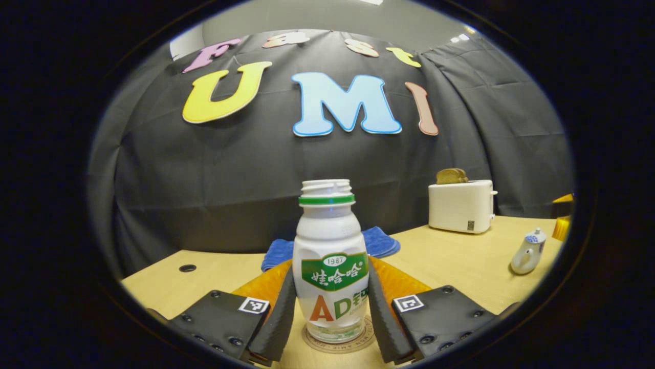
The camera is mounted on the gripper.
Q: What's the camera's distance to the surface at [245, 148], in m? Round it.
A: Around 0.43 m.
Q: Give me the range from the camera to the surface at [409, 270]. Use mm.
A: Around 247 mm.
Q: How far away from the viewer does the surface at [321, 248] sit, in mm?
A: Around 94 mm.
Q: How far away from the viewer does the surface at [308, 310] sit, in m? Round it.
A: Around 0.09 m.
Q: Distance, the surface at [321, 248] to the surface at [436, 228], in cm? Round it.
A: Around 54 cm.
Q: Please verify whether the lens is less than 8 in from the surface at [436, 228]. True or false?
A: False.
